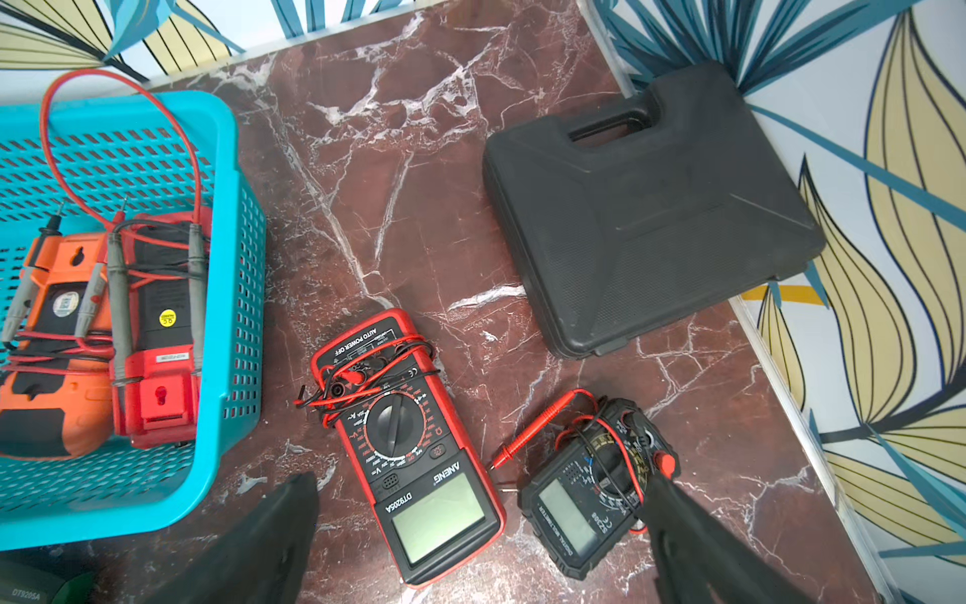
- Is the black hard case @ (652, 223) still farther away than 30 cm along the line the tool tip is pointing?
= nope
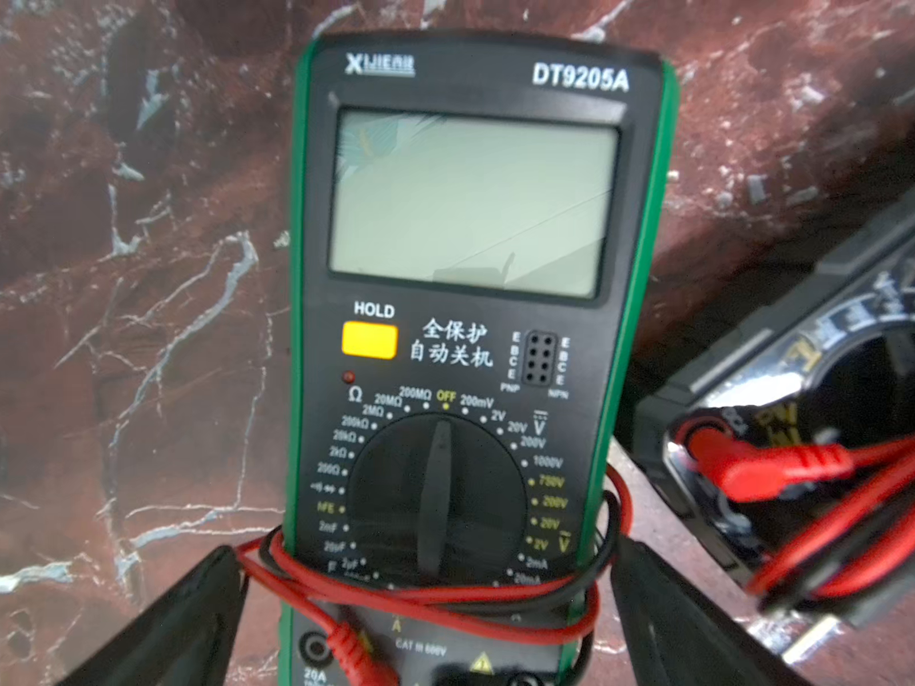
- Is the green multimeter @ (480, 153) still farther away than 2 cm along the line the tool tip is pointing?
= yep
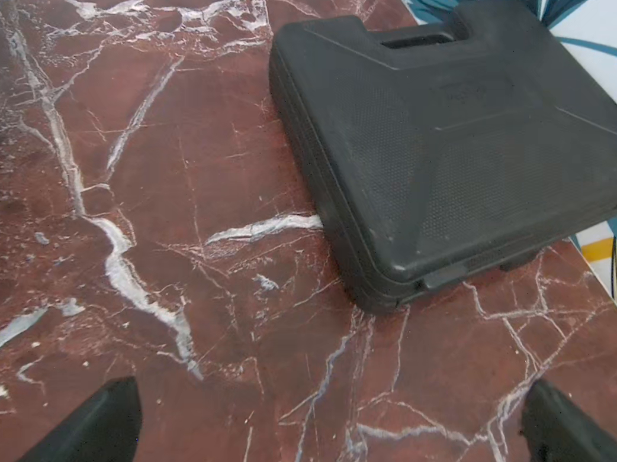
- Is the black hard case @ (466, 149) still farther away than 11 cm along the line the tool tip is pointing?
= yep
